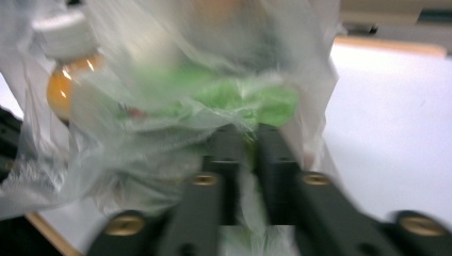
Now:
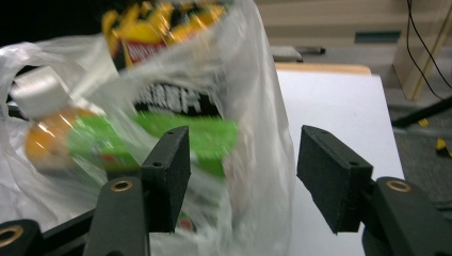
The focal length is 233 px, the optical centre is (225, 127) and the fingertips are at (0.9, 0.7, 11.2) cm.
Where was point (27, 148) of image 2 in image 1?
[48, 94]
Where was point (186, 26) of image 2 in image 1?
out of view
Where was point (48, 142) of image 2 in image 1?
[71, 90]
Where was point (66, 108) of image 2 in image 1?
[94, 53]
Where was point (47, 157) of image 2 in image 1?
[70, 108]
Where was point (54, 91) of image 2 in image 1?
[81, 30]
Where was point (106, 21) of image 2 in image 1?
out of view
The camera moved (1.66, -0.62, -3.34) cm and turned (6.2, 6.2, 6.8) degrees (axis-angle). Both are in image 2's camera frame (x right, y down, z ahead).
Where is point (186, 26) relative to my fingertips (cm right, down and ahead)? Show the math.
Match in image 1: out of view, so can't triangulate
Depth by eye ≈ 19.4 cm
Right of the camera = (x - centre x) × depth / focal length = (186 - 225) × 19.4 / 233 = -3.2 cm
Down from the camera = (y - centre y) × depth / focal length = (26 - 127) × 19.4 / 233 = -8.4 cm
From the fingertips = (right, down, depth) - fingertips = (-3.2, -8.4, 19.4) - (0.9, 0.7, 11.2) = (-4.1, -9.1, 8.2) cm
Would closing now pinch that exact spot? no
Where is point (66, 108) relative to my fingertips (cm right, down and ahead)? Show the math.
Match in image 1: (94, 53)
Lens distortion: small
Corrected for the turn = (94, 53) rotated by (-6.2, -6.2, -6.8) degrees = (56, 94)
Parallax in y = 94 - 108 = -14 px
Pixels from centre = 94 - 127 = -33 px
Depth = (focal length × move down - pixels from centre × move ahead) / parallax = (233 × (-0.62) - (-33) × (-3.34)) / (-14) = (-144.46 - 110.22) / (-14) = -254.68 / (-14) = 18.2 cm
Right of the camera ≈ -12.6 cm
Down from the camera ≈ -1.5 cm
From the fingertips = (right, down, depth) - fingertips = (-12.6, -1.5, 18.2) - (0.9, 0.7, 11.2) = (-13.5, -2.2, 7.0) cm
Would closing now pinch that exact spot? no
